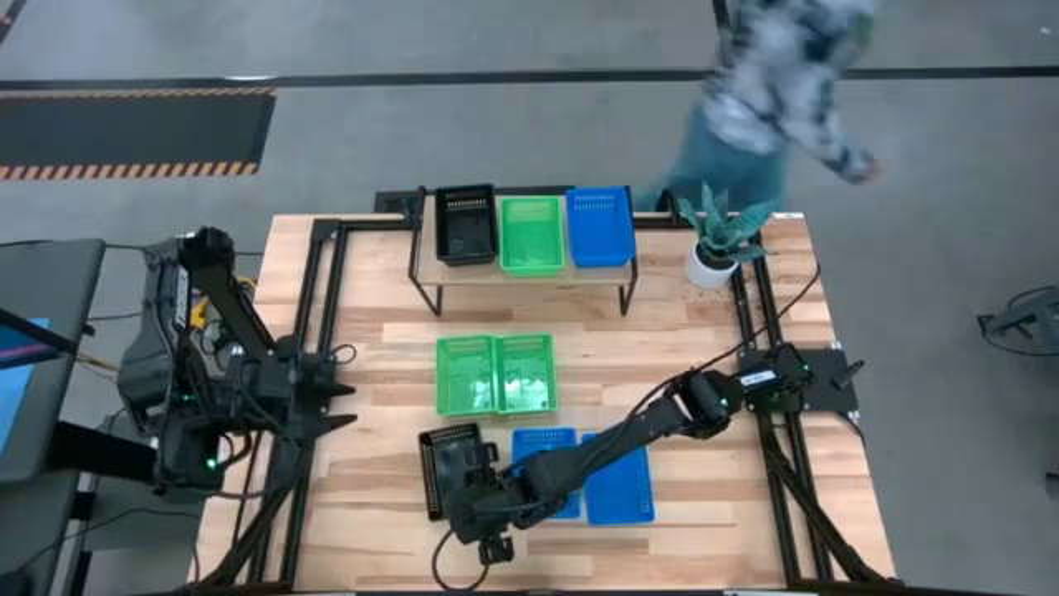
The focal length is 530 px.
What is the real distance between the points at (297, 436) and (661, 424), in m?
0.454
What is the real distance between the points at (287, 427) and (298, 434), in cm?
1.6
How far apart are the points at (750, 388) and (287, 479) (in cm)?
65.1
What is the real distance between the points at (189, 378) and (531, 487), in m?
0.426
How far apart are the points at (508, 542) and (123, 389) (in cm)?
55.1
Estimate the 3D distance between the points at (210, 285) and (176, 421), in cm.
27.0
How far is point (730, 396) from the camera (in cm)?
75.2
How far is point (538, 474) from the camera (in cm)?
69.3
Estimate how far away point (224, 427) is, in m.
0.619
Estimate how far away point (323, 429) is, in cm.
67.2
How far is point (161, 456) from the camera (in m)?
0.544
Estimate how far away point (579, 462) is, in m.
0.694
